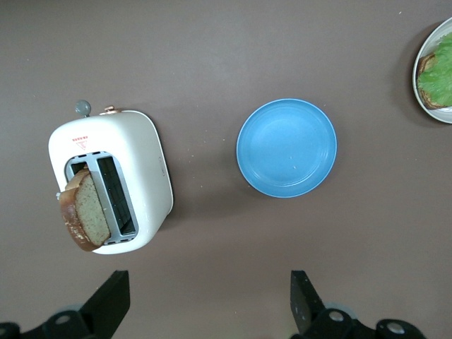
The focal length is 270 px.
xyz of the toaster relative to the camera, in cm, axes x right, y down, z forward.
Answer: (-16.4, -4.5, 40.1)
